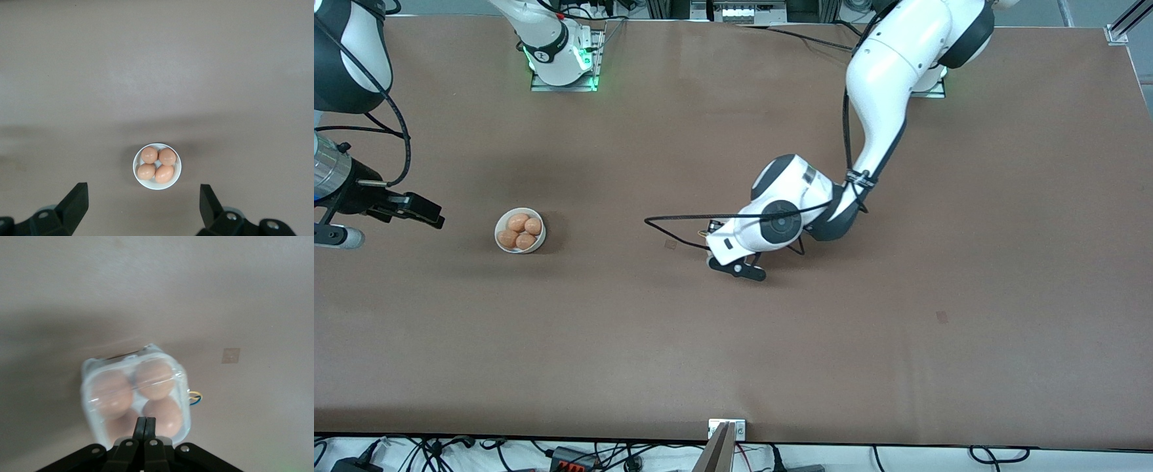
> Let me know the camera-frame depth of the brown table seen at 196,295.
23.2 cm
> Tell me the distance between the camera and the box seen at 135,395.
19.3 cm
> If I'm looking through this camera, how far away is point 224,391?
29.2 cm
